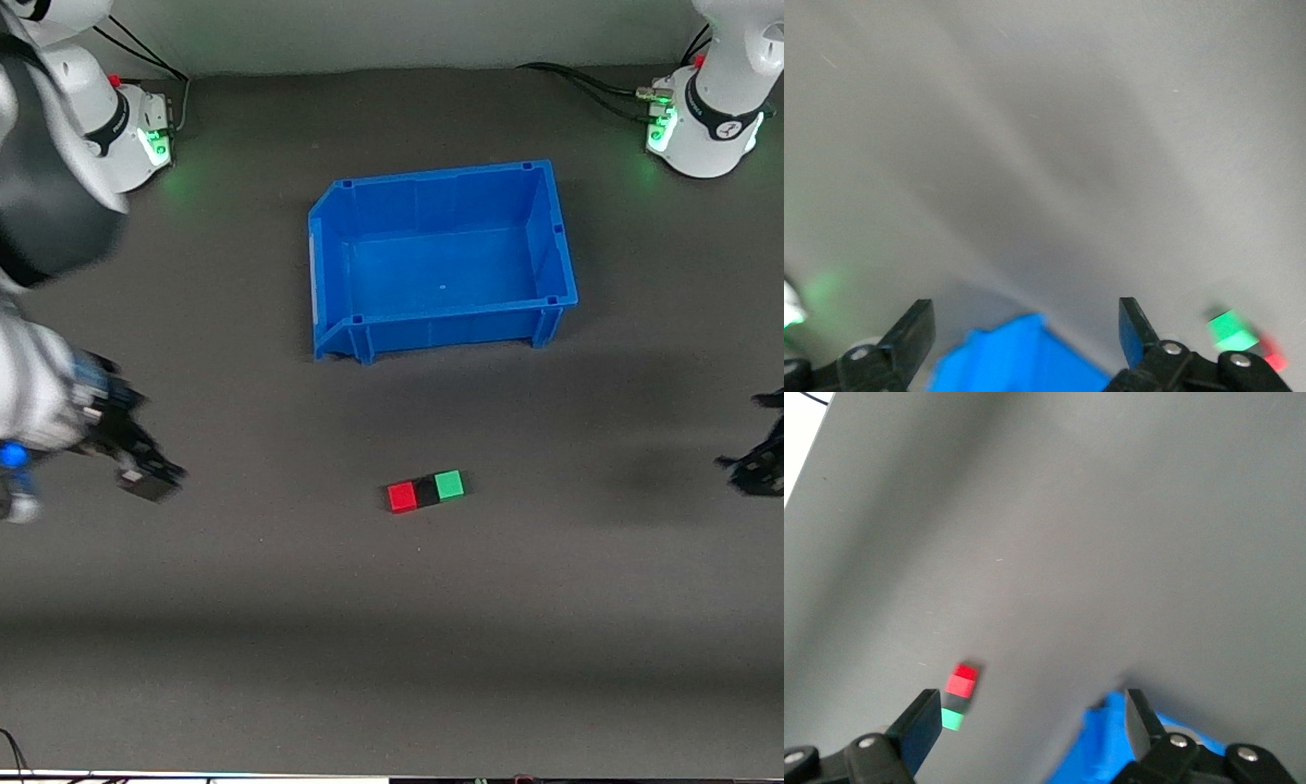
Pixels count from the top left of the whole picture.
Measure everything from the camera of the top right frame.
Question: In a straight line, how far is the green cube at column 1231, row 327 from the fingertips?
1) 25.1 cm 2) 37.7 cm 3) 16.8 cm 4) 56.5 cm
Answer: 2)

